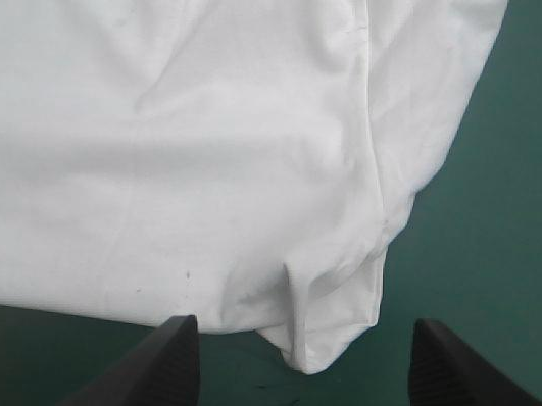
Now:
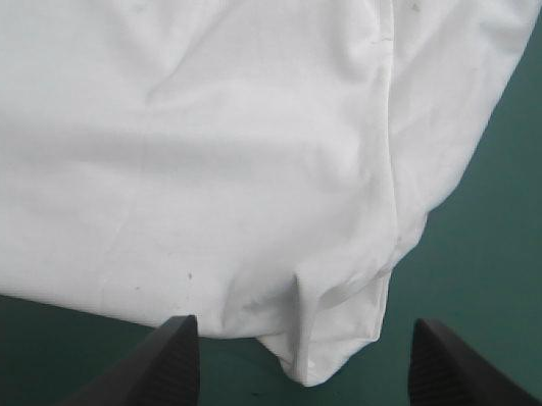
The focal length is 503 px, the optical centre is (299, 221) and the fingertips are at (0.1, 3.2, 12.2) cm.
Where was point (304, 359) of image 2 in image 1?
[301, 347]
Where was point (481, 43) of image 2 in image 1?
[455, 21]
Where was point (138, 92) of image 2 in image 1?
[126, 102]
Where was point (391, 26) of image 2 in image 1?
[365, 14]
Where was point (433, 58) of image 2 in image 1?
[409, 41]
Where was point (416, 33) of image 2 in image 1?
[391, 18]
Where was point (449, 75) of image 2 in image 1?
[426, 56]
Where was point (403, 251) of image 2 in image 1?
[391, 234]
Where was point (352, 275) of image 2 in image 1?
[342, 261]
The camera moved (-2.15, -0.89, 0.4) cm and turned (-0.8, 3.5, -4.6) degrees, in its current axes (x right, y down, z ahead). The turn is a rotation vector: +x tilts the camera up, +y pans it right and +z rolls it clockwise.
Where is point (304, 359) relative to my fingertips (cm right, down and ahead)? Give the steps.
Match in image 1: (301, 347)
Lens distortion: small
Corrected for the turn = (301, 347) rotated by (0.8, -3.5, 4.6) degrees = (260, 338)
Disparity in x = 260 − 304 = -44 px
Pixels from centre = 260 − 299 = -39 px
Depth = (focal length × move right − pixels from centre × move ahead) ÷ disparity = (503 × (-2.15) − (-39) × 0.4) ÷ (-44) = (-1081.45 − (-15.6)) ÷ (-44) = -1065.85 ÷ (-44) = 24.2 cm
Right of the camera = (x − centre x) × depth ÷ focal length = (304 − 299) × 24.2 ÷ 503 = 0.2 cm
Down from the camera = (y − centre y) × depth ÷ focal length = (359 − 221) × 24.2 ÷ 503 = 6.6 cm
From the fingertips = (right, down, depth) − fingertips = (0.2, 6.6, 24.2) − (0.1, 3.2, 12.2) = (0.1, 3.4, 12.0) cm
Would closing now pinch that exact spot? no
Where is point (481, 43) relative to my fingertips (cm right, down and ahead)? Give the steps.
Match in image 1: (455, 21)
Lens distortion: small
Corrected for the turn = (455, 21) rotated by (0.8, -3.5, 4.6) degrees = (438, 28)
Disparity in x = 438 − 481 = -43 px
Pixels from centre = 438 − 299 = 139 px
Depth = (focal length × move right − pixels from centre × move ahead) ÷ disparity = (503 × (-2.15) − 139 × 0.4) ÷ (-43) = (-1081.45 − 55.6) ÷ (-43) = -1137.05 ÷ (-43) = 26.4 cm
Right of the camera = (x − centre x) × depth ÷ focal length = (481 − 299) × 26.4 ÷ 503 = 9.6 cm
Down from the camera = (y − centre y) × depth ÷ focal length = (43 − 221) × 26.4 ÷ 503 = -9.3 cm
From the fingertips = (right, down, depth) − fingertips = (9.6, -9.3, 26.4) − (0.1, 3.2, 12.2) = (9.5, -12.5, 14.2) cm
Would closing now pinch that exact spot? no
